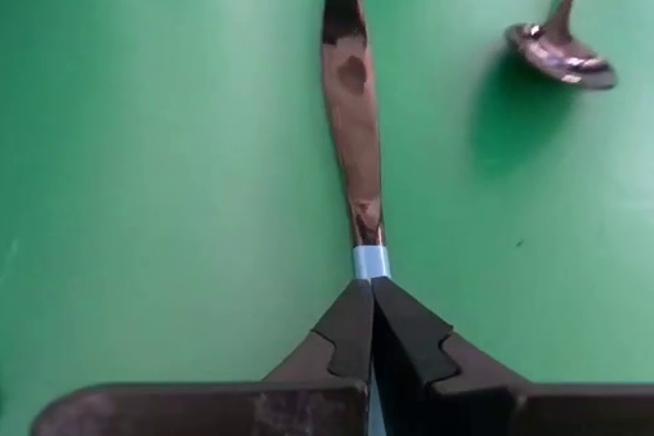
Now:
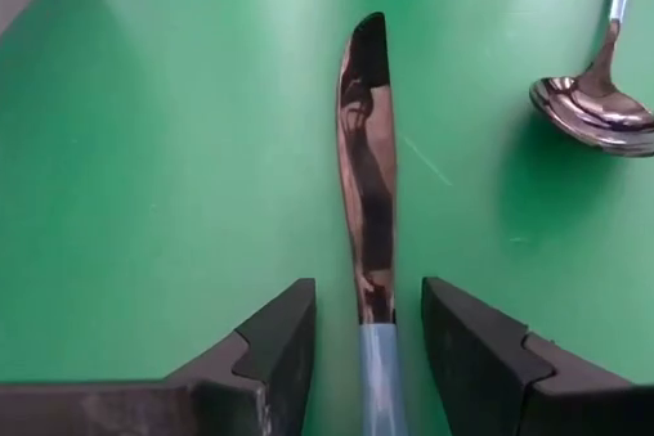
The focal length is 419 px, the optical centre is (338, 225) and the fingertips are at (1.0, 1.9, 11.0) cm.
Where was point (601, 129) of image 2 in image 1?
[563, 69]
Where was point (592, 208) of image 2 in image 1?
[550, 137]
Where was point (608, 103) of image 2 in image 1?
[568, 49]
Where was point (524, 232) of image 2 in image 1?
[493, 156]
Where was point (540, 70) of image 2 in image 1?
[511, 13]
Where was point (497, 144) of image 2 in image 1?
[472, 79]
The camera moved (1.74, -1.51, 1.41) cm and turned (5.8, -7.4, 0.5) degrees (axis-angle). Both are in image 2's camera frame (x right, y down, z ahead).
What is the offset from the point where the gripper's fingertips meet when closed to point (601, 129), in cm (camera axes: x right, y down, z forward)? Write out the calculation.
Match in image 1: (563, 69)
Lens distortion: small
Corrected for the turn = (563, 69) rotated by (-5.8, 7.4, -0.5) degrees = (628, 103)
Disparity in x = 628 - 601 = 27 px
Pixels from centre = 628 - 338 = 290 px
Depth = (focal length · move right - pixels from centre · move ahead) / disparity = (419 · 1.74 - 290 · 1.41) / 27 = (729.06 - 408.9) / 27 = 320.16 / 27 = 11.9 cm
Right of the camera = (x - centre x) · depth / focal length = (601 - 338) · 11.9 / 419 = 7.5 cm
Down from the camera = (y - centre y) · depth / focal length = (129 - 225) · 11.9 / 419 = -2.7 cm
From the fingertips = (right, down, depth) - fingertips = (7.5, -2.7, 11.9) - (1.0, 1.9, 11.0) = (6.5, -4.6, 0.9) cm
Would the fingertips close on that exact spot? no
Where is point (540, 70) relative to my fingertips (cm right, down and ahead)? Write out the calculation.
Match in image 1: (511, 13)
Lens distortion: small
Corrected for the turn = (511, 13) rotated by (-5.8, 7.4, -0.5) degrees = (567, 51)
Disparity in x = 567 - 540 = 27 px
Pixels from centre = 567 - 338 = 229 px
Depth = (focal length · move right - pixels from centre · move ahead) / disparity = (419 · 1.74 - 229 · 1.41) / 27 = (729.06 - 322.89) / 27 = 406.17 / 27 = 15.0 cm
Right of the camera = (x - centre x) · depth / focal length = (540 - 338) · 15.0 / 419 = 7.2 cm
Down from the camera = (y - centre y) · depth / focal length = (70 - 225) · 15.0 / 419 = -5.5 cm
From the fingertips = (right, down, depth) - fingertips = (7.2, -5.5, 15.0) - (1.0, 1.9, 11.0) = (6.2, -7.4, 4.0) cm
Would the fingertips close on that exact spot? no
